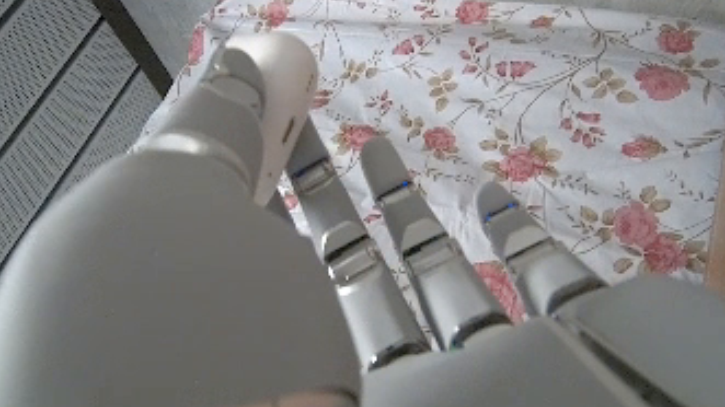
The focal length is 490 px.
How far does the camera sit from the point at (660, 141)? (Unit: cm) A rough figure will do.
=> About 67 cm from the camera.
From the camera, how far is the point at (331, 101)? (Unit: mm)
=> The depth is 837 mm.
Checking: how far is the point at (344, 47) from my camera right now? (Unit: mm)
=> The camera is 893 mm from the point at (344, 47).
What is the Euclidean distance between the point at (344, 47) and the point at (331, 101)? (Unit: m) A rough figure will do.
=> Around 0.12 m.
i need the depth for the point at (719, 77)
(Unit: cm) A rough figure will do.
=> 68 cm or so.
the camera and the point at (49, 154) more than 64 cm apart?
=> yes
